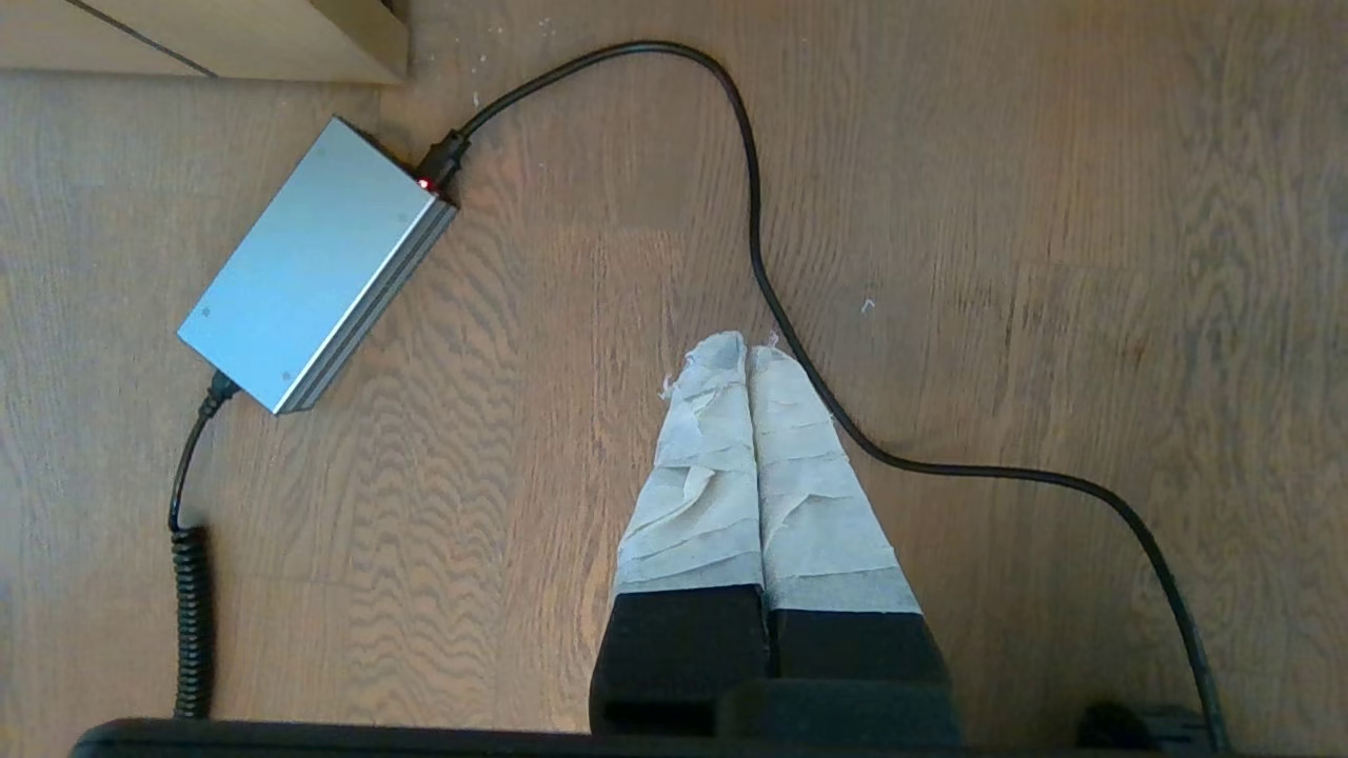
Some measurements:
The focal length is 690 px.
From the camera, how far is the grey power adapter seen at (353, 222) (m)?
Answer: 0.509 metres.
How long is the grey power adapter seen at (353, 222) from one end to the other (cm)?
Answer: 21.0 centimetres.
